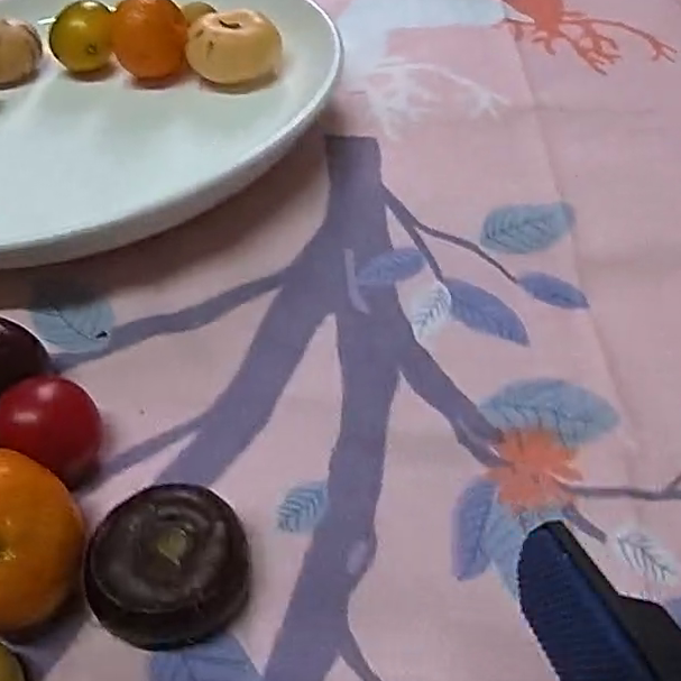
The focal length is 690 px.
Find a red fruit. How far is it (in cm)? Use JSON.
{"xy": [47, 421], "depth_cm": 18.6}
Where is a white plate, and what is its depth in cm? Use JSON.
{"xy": [72, 168], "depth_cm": 29.5}
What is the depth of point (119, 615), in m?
0.16
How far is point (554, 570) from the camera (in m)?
0.09
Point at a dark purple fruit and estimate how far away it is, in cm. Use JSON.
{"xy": [166, 568], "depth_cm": 16.1}
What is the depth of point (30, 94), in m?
0.34
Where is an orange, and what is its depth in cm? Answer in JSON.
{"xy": [10, 523], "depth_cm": 15.2}
